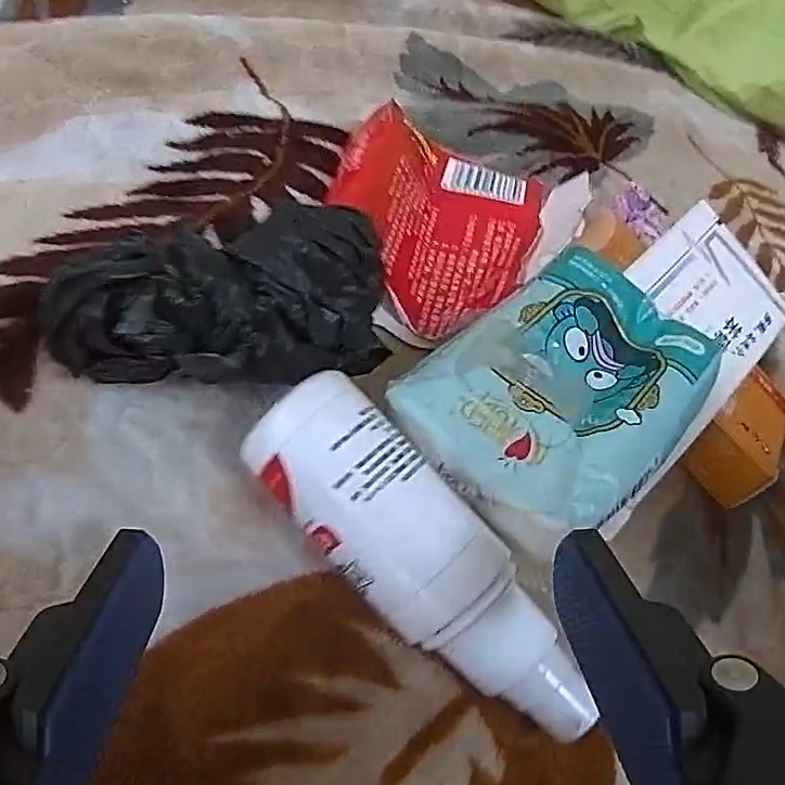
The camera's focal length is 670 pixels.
**Question:** In a right-to-left scan of the image, is the crumpled black plastic bag at (213,305) met after or before the midpoint?
**Answer:** after

**Question:** If the teal cartoon pouch at (560,391) and the white bottle at (375,500) were swept leftward together in the camera's view, which of the teal cartoon pouch at (560,391) or the white bottle at (375,500) would be at the back, liable to be bumped from behind?
**Answer:** the teal cartoon pouch

